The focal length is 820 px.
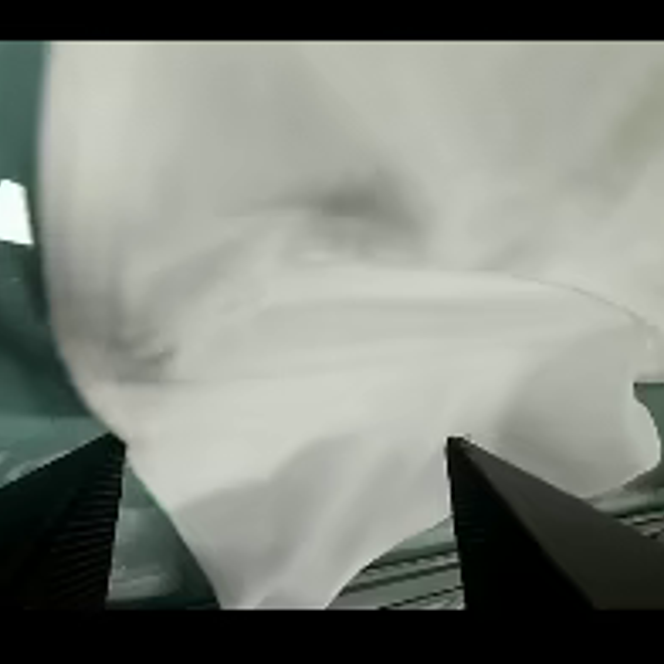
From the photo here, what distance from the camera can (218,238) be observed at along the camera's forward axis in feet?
0.506

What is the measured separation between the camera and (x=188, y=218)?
0.147m

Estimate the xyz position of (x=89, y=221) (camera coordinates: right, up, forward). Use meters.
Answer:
(-0.041, 0.019, 0.135)

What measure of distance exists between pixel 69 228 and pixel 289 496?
141 mm

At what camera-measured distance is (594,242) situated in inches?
9.24

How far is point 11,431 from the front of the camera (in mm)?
164

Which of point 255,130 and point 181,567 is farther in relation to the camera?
point 181,567

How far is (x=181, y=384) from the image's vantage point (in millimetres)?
182

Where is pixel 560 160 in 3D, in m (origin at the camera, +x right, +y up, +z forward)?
(0.054, 0.041, 0.196)

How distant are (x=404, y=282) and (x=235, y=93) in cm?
8.0

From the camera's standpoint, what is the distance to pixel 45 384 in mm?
159

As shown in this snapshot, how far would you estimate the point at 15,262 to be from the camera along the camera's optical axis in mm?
134

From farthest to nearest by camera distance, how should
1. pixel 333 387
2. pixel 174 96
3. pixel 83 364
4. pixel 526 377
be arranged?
1. pixel 526 377
2. pixel 333 387
3. pixel 83 364
4. pixel 174 96

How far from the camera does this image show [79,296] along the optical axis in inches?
5.77

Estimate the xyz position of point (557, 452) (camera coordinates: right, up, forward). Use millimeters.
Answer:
(84, -45, 307)

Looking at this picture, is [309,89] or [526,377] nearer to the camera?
[309,89]

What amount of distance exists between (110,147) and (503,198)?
0.101m

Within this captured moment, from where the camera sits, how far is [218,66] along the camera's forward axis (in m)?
0.127

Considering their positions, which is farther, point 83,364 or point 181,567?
point 181,567

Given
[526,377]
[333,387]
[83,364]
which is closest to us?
[83,364]

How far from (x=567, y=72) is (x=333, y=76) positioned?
0.197 feet

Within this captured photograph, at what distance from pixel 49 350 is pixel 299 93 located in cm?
6.7

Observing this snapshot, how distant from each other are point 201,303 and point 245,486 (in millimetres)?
85
